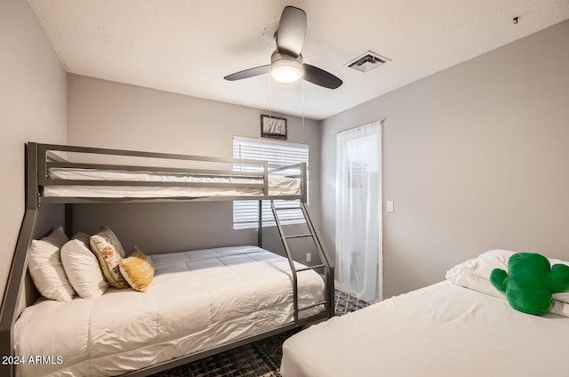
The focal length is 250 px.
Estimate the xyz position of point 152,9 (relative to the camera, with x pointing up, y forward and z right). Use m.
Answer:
(1.14, 1.61, -0.84)

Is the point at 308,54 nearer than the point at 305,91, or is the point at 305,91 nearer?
the point at 308,54

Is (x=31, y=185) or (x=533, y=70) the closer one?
(x=31, y=185)

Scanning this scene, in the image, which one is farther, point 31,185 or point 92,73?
point 92,73

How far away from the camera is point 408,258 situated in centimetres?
269

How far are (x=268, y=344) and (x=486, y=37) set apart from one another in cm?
300

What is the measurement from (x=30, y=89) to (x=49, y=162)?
478 mm

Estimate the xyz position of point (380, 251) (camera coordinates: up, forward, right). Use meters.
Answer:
(-0.73, 2.96, 1.12)

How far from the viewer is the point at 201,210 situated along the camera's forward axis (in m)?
3.05

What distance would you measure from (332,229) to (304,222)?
1.42ft

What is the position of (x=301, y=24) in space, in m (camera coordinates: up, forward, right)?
(0.96, 1.49, 0.10)

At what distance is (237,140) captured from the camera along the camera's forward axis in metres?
3.34

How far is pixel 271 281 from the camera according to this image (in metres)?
1.98

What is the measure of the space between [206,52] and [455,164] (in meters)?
2.40

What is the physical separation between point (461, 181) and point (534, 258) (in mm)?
867

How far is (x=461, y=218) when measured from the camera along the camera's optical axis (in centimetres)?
226

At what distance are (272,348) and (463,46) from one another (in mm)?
2909

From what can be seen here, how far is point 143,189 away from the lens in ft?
5.94

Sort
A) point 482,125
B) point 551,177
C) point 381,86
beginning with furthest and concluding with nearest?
point 381,86, point 482,125, point 551,177

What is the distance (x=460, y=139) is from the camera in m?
2.28

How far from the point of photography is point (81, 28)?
1.79 meters

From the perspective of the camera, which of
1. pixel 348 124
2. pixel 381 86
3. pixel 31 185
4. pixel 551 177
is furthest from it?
pixel 348 124

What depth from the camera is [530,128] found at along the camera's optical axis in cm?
188
